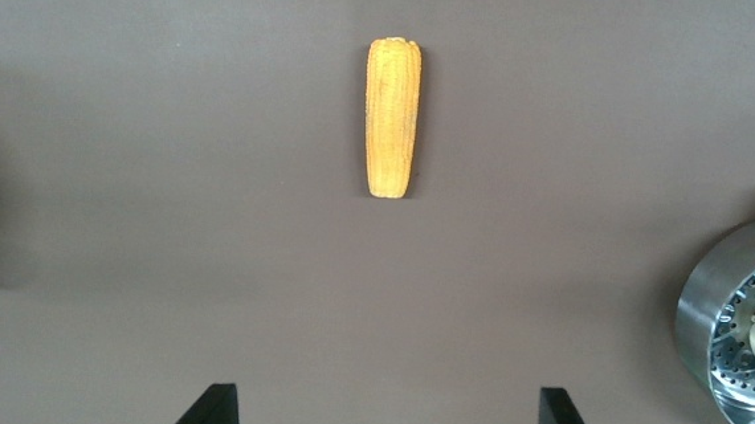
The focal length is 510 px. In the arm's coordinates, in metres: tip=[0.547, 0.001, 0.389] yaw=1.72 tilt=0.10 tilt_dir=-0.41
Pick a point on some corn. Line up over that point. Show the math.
Corn: pixel (392, 85)
Going straight down, the gripper lands at: (433, 194)
Offset right in the image ~ -0.036 m
Offset up in the image ~ 0.113 m
Image right, in the arm's axes = (cos(yaw), sin(yaw)) = (cos(1.72), sin(1.72)) = (-0.149, 0.989)
Image up, in the arm's axes = (-sin(yaw), cos(yaw)) = (-0.989, -0.149)
Move = offset right * image right + offset up * image up = -0.036 * (-0.149, 0.989) + 0.113 * (-0.989, -0.149) = (-0.106, -0.052) m
New position = tip + move = (0.547, 0.001) + (-0.106, -0.052) = (0.441, -0.051) m
Distance to move = sqrt((-0.106)**2 + (-0.052)**2) = 0.118 m
Lined up before the move (within 0.02 m)? 0.118 >= 0.02, so no
